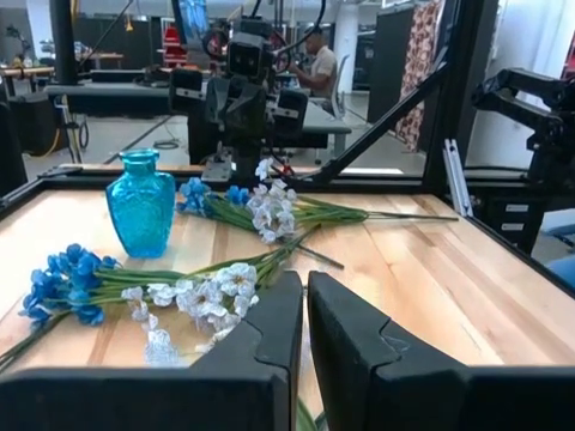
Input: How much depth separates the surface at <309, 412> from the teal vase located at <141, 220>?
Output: 6.7 inches
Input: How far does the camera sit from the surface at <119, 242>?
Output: 19.8 inches
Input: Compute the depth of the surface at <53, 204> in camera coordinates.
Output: 23.8 inches
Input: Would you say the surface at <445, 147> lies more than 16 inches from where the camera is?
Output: yes
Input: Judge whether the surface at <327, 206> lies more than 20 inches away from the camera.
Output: yes
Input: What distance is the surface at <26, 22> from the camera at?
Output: 163.2 inches
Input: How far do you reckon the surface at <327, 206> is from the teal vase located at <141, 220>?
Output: 11.2 inches
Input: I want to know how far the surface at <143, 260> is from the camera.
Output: 18.3 inches
